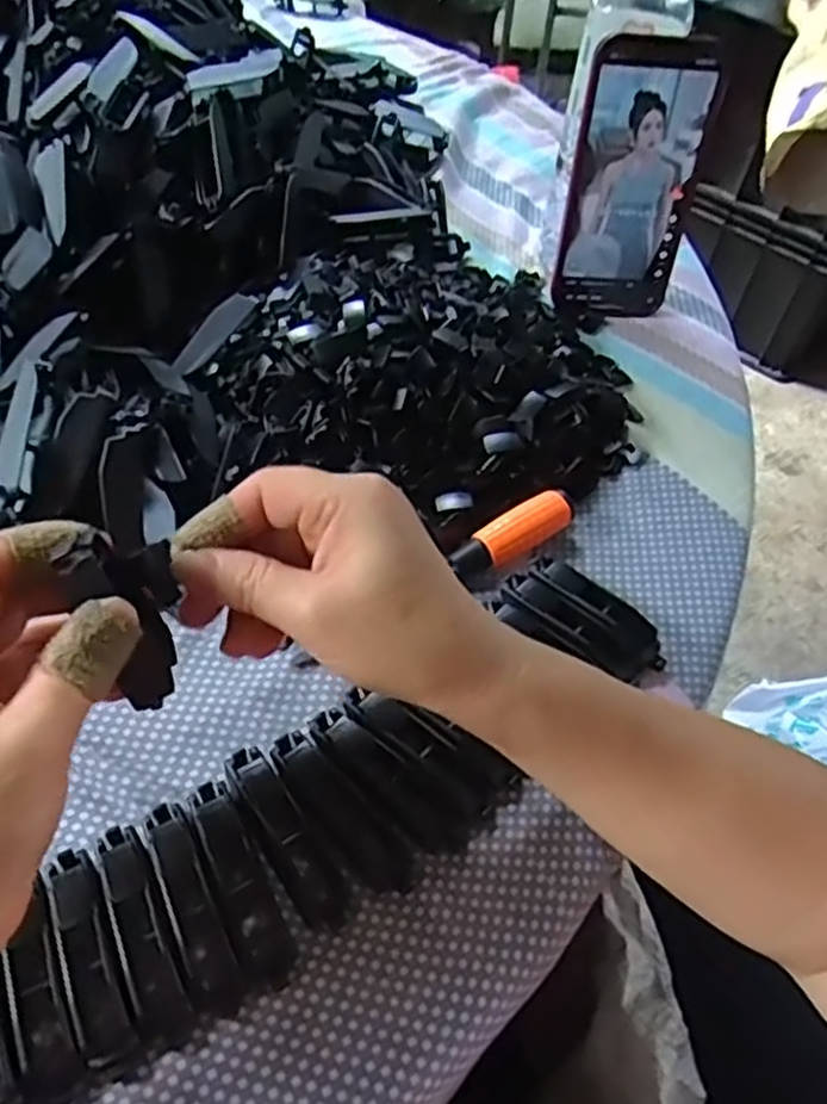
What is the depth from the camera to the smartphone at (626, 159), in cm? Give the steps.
Opposite edges: (664, 36), (604, 316)
Physical size across the line of sight ≈ 17.5 cm
Apparent size = sqrt((664 - 604)^2 + (316 - 36)^2) = 286 px
Focal length ≈ 810 px
Depth = focal length * physical size / apparent size = 810 * 17.5 / 286 = 49.6 cm
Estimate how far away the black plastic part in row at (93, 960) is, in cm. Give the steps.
Opposite edges: (62, 855), (115, 1066)
Physical size across the line of sight ≈ 7.6 cm
Apparent size = sqrt((115 - 62)^2 + (1066 - 855)^2) = 218 px
Depth = focal length * physical size / apparent size = 810 * 7.6 / 218 = 28.2 cm
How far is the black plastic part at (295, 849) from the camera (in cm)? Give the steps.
Opposite edges: (237, 753), (339, 925)
Physical size across the line of sight ≈ 7.7 cm
Apparent size = sqrt((339 - 237)^2 + (925 - 753)^2) = 200 px
Depth = focal length * physical size / apparent size = 810 * 7.7 / 200 = 31.2 cm
